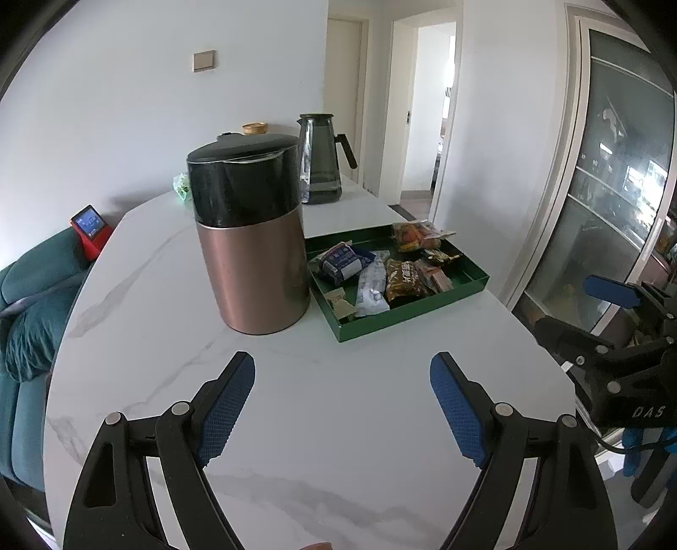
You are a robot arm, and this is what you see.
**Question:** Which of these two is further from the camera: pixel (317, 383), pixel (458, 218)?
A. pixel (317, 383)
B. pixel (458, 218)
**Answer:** B. pixel (458, 218)

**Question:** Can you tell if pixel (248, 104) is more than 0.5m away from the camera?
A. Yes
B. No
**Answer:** A. Yes

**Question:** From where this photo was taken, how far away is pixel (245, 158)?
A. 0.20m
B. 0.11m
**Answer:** A. 0.20m

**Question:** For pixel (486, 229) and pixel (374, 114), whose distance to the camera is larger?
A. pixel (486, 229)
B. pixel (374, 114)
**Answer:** B. pixel (374, 114)

